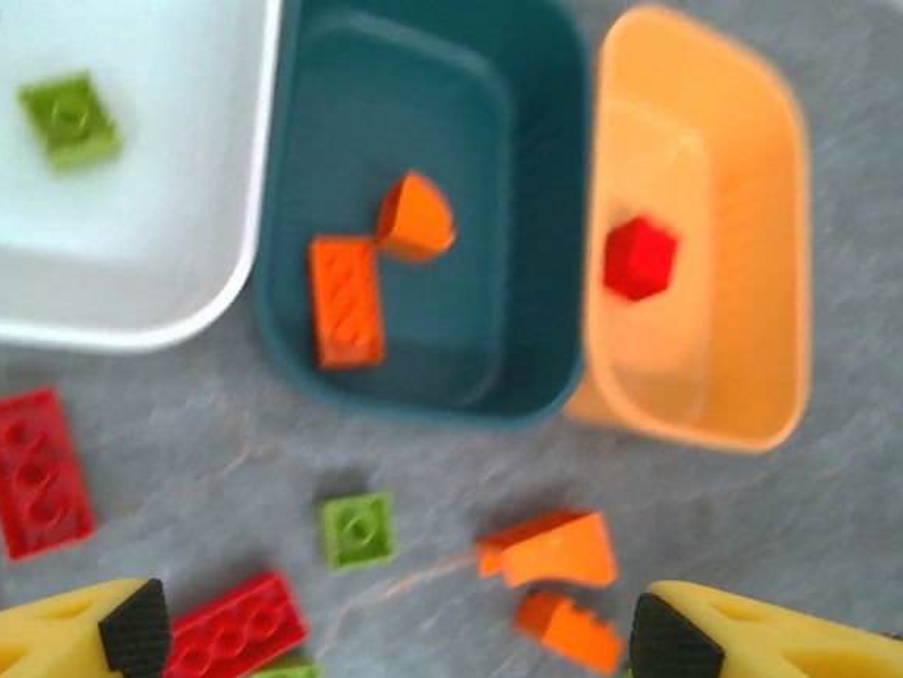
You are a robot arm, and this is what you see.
Q: Which half, bottom or top, does the white shallow plastic tub located at 133,308 occupy after the frame is given a three-quarter turn anticlockwise?
A. top
B. bottom
A: A.
Q: Which way should the camera turn, left or right, for the orange plastic tub located at 771,189 to still be visible after whatever is at the centre of the current view has left the frame?
A. left
B. right
A: B.
Q: To get the white shallow plastic tub located at 133,308 more centred, should the arm rotate the camera a bit right?
A. no
B. yes
A: A.
Q: Suppose a toy car drives from the orange plastic tub located at 771,189 straight to the photo's right side. Does it have to cross the middle of the photo?
A. yes
B. no
A: B.
